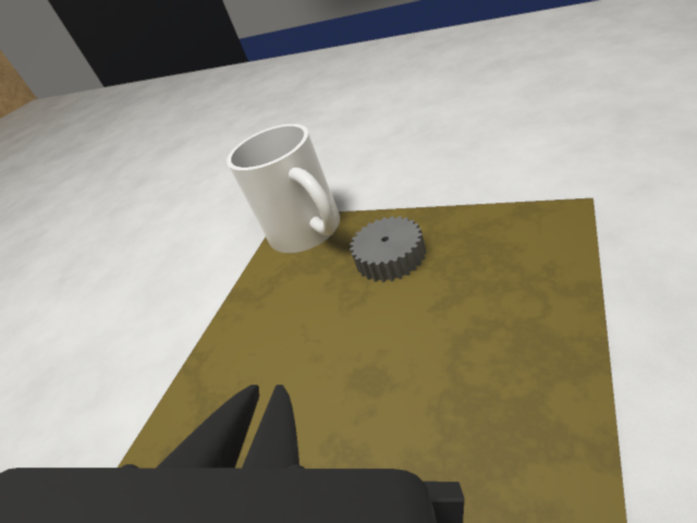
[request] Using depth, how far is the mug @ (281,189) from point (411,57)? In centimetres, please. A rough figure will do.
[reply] approx 41cm
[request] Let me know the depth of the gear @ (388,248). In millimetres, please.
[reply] About 313mm.
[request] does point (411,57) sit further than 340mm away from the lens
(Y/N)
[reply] Y
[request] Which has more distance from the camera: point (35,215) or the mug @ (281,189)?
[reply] It would be point (35,215).
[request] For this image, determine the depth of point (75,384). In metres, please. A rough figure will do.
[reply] Approximately 0.33m.
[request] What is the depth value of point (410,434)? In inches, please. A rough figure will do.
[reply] 9in or so.
